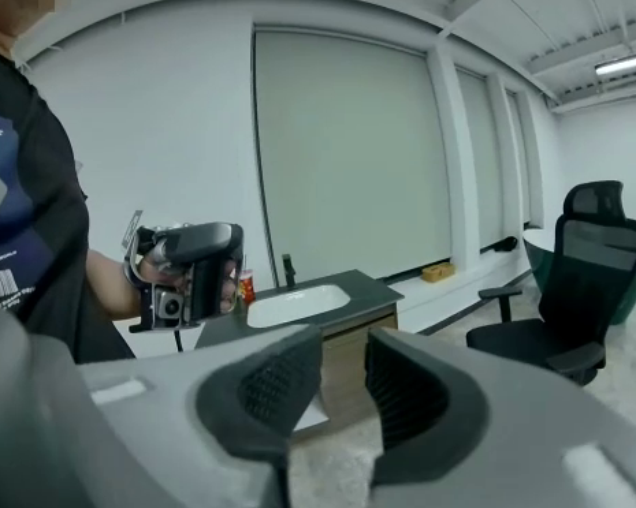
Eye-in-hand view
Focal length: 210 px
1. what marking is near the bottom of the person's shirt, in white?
barcode-like stripes
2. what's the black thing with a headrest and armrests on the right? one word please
chair
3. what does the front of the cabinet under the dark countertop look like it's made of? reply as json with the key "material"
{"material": "wood"}
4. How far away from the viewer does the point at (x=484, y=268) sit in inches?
Around 59.6 inches.
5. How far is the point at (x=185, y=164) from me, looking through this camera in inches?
Around 37.7 inches.
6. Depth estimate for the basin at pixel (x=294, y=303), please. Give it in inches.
Around 36.6 inches.
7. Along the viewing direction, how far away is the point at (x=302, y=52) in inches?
Around 41.7 inches.
